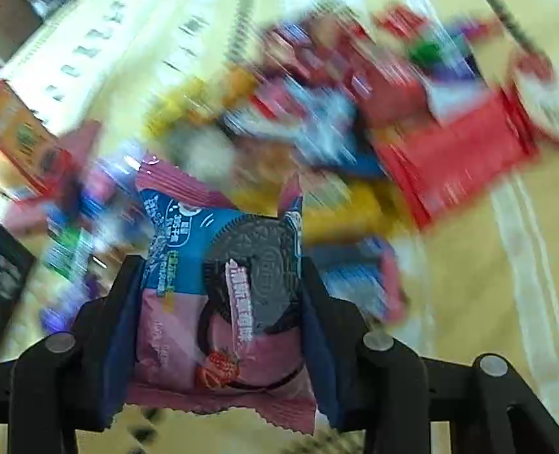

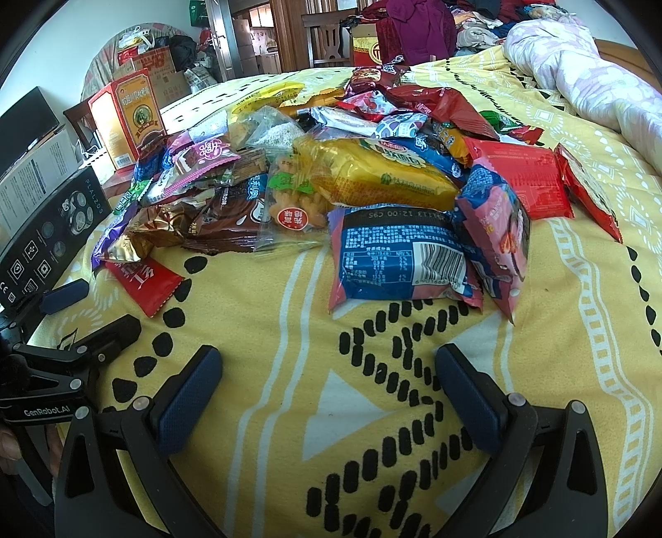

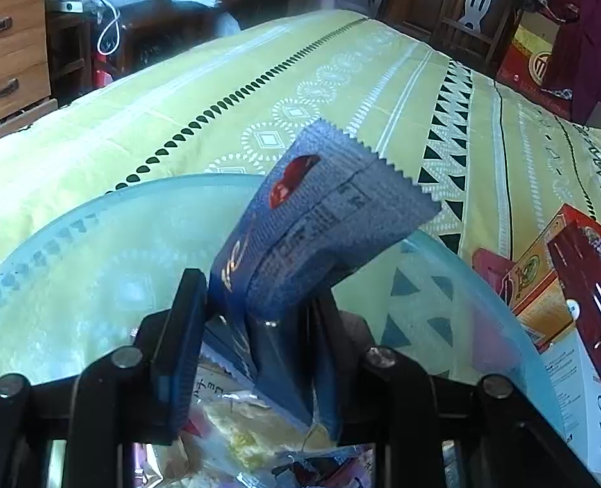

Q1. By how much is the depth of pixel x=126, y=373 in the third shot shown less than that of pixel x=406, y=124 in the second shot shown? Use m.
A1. 0.091 m

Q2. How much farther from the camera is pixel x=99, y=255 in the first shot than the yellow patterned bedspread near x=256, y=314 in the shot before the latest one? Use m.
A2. 0.224 m

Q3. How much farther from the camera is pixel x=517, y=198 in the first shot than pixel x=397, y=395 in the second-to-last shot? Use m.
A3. 0.153 m

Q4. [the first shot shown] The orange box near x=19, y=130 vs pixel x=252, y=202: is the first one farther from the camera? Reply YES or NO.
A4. YES

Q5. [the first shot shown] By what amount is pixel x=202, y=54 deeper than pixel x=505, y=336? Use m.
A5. 0.315 m

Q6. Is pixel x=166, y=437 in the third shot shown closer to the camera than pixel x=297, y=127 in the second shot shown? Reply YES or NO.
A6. YES

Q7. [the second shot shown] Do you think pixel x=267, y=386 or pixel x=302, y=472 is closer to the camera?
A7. pixel x=302, y=472

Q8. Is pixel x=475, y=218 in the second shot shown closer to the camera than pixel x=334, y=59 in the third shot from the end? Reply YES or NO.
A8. YES

